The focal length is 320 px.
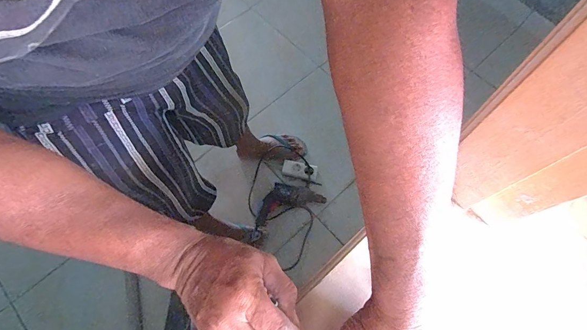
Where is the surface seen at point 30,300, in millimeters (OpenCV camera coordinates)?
(-933, 482, 1159)

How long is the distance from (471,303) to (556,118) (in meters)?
1.426

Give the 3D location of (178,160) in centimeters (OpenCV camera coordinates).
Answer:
(-24.7, -0.9, 70.0)

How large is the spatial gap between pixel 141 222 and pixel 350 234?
0.997 meters

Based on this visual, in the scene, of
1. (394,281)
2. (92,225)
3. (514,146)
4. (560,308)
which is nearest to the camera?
(394,281)

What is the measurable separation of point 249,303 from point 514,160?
25.6 cm

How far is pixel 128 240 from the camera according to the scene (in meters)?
0.301

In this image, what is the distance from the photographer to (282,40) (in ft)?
5.239

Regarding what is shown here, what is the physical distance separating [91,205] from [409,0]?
31.8 cm

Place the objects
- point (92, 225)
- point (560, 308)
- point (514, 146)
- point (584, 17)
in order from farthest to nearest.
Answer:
point (560, 308)
point (92, 225)
point (514, 146)
point (584, 17)

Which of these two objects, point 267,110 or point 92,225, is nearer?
point 92,225

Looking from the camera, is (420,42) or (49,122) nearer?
(420,42)

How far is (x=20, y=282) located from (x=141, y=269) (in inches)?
49.51

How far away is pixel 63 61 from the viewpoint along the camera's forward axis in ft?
0.985

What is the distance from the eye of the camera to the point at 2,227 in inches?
11.28

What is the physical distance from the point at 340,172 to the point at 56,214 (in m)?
1.142

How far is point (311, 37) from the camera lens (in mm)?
1578

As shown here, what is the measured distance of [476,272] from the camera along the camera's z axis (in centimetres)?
130.6

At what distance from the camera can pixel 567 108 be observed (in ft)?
0.671

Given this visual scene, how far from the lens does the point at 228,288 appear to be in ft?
0.897

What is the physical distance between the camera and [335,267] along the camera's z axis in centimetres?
36.1

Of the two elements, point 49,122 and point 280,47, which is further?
point 280,47

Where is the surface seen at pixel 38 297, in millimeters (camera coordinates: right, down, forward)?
(-915, 477, 1169)
